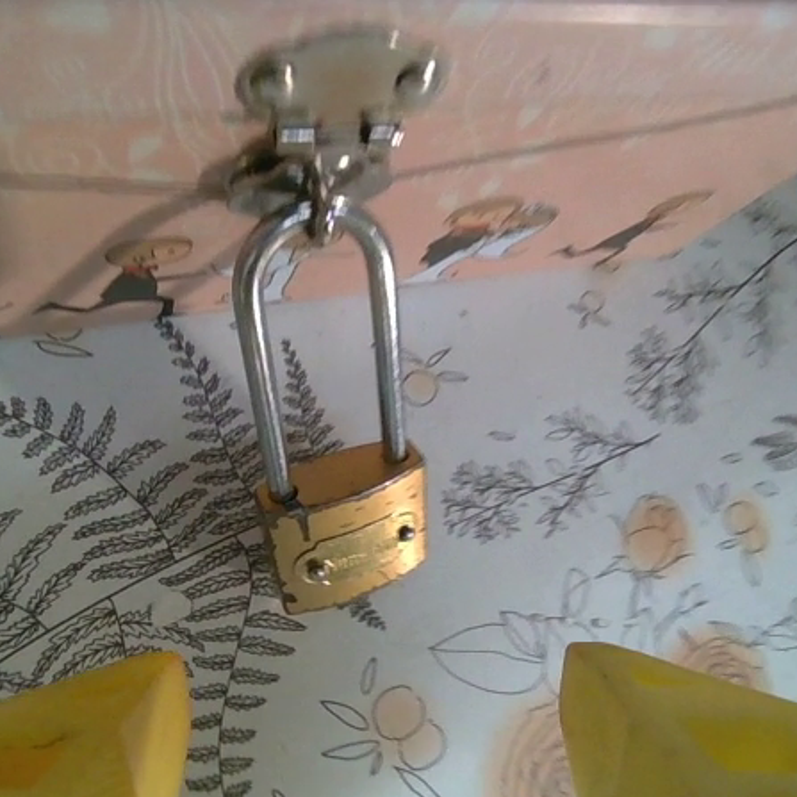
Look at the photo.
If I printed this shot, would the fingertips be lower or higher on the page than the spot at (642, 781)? higher
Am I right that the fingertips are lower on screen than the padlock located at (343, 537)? yes
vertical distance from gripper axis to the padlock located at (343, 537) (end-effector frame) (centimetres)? up 0.3
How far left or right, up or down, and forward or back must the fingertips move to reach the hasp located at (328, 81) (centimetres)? left 0.5; up 7.3; forward 1.2
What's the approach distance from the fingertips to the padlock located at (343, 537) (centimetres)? 2.9
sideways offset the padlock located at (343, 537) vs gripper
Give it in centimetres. left 0.5
